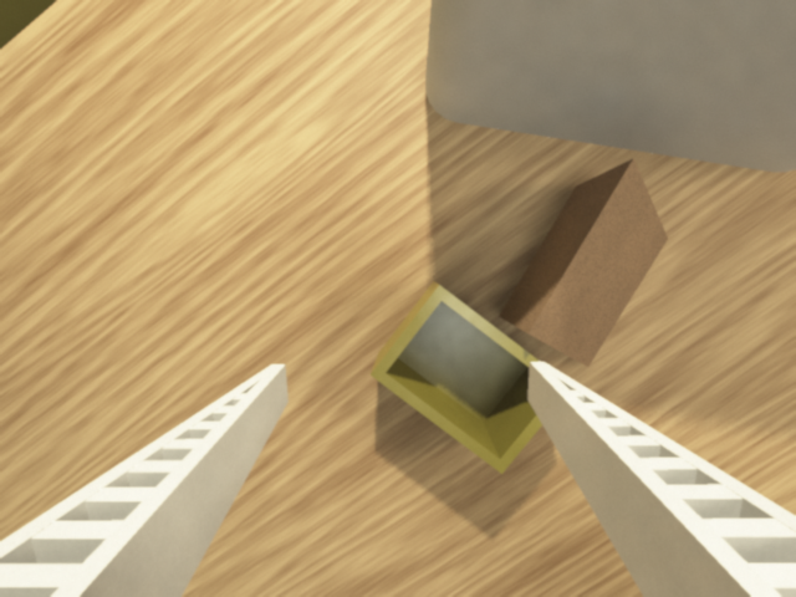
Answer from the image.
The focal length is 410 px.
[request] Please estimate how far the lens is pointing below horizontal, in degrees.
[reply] 85
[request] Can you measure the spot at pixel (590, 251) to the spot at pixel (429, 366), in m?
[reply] 0.142
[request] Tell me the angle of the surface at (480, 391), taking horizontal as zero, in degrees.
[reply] 0
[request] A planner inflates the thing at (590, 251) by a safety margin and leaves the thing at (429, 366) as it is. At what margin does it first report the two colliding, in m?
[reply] 0.008
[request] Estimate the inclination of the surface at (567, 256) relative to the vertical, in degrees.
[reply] 1
